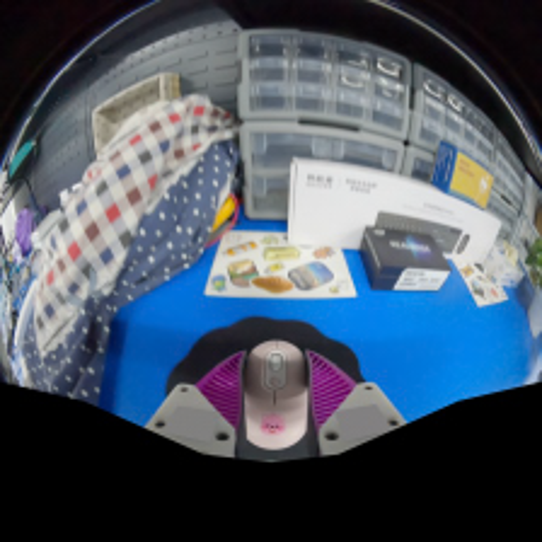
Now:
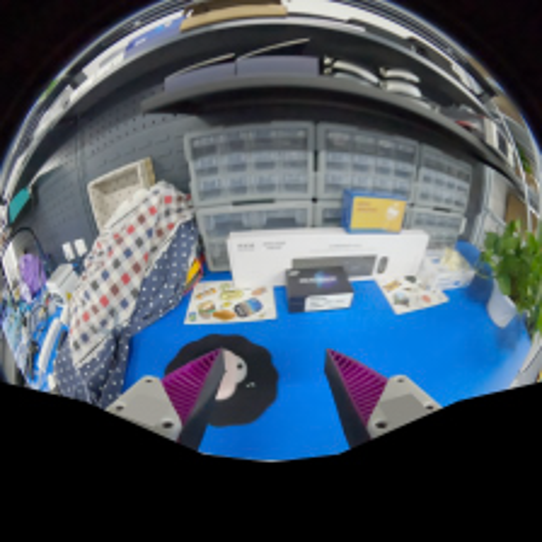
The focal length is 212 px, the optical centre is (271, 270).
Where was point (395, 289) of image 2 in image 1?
[470, 275]
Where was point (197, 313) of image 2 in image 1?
[227, 278]
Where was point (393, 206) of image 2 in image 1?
[484, 178]
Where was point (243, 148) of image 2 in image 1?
[323, 58]
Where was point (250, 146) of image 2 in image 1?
[333, 58]
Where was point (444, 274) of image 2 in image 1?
[508, 269]
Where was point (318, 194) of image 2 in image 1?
[412, 137]
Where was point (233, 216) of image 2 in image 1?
[299, 138]
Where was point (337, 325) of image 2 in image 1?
[431, 313]
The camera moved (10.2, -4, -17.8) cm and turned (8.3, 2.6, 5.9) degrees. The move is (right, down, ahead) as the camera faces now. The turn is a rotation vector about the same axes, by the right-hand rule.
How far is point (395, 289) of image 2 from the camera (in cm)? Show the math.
In image 1: (470, 275)
Lens distortion: too large to triangulate
Estimated depth ≈ 50.5 cm
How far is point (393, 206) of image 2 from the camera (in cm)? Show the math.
In image 1: (484, 178)
Lens distortion: too large to triangulate
Estimated depth ≈ 41.8 cm
